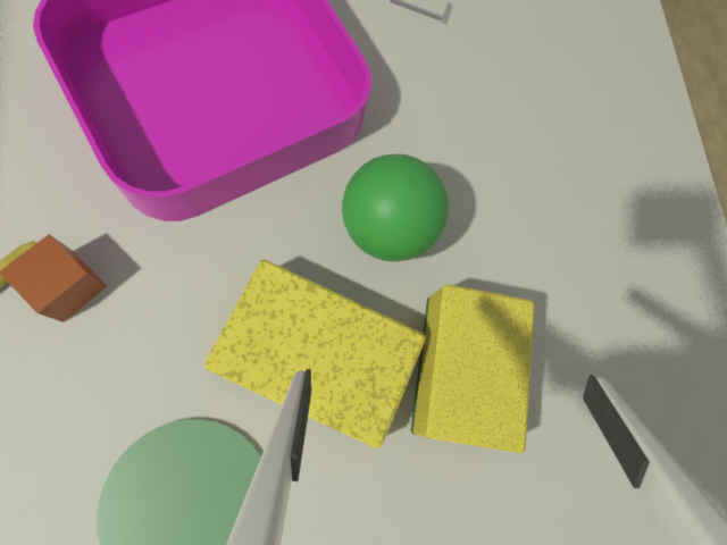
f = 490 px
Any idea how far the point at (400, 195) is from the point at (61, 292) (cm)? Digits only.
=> 19.3
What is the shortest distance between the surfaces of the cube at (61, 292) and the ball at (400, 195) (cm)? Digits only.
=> 14.8
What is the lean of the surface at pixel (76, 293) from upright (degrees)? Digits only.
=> 0
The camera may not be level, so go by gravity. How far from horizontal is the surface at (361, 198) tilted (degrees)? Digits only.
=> 48
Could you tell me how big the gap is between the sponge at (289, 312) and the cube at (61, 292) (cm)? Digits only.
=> 8.1
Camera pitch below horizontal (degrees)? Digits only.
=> 73
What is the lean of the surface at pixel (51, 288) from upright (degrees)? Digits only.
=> 90
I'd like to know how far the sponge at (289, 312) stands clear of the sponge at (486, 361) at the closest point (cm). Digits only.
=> 0.5
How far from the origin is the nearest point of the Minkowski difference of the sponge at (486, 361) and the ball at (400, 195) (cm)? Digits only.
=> 2.4
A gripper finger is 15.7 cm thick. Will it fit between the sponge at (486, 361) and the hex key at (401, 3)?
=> Yes
